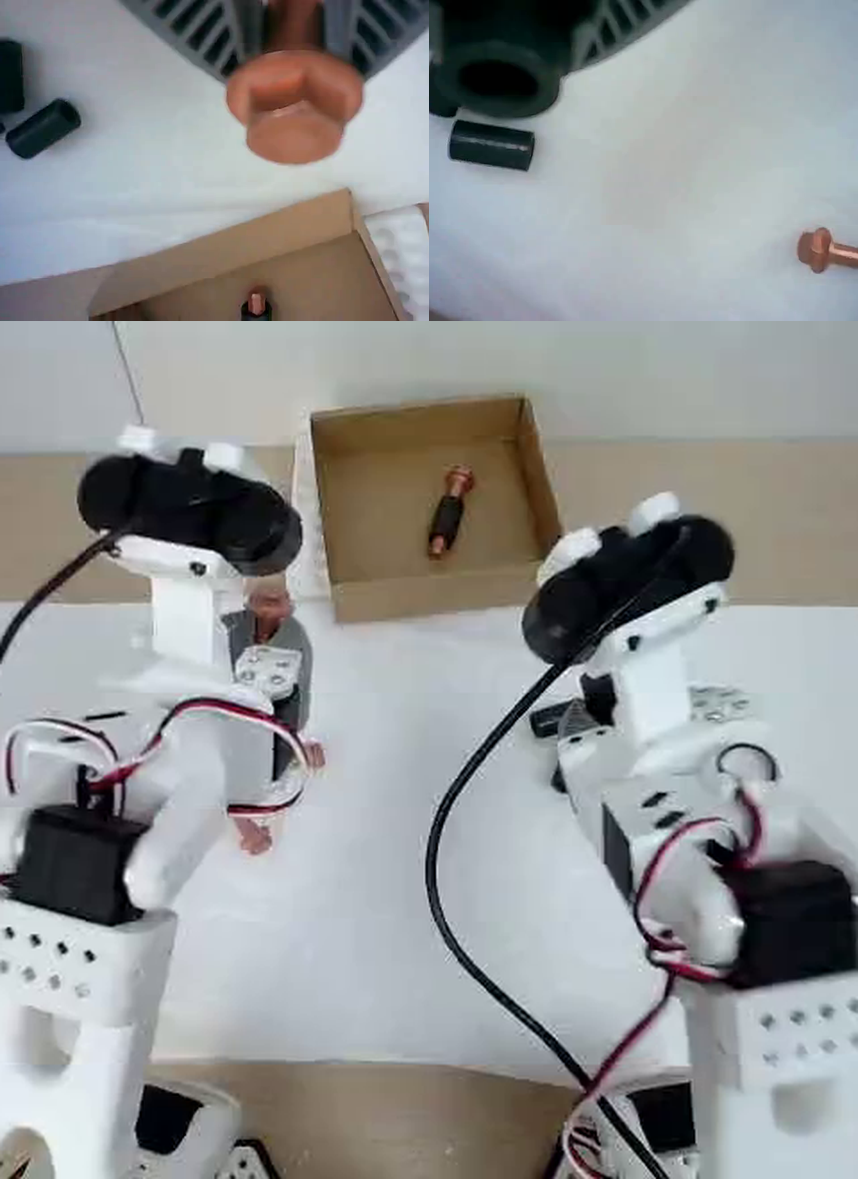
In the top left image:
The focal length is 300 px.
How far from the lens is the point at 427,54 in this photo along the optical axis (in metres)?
0.186

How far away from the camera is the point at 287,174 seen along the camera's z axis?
230 millimetres

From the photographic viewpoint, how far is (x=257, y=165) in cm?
23.2
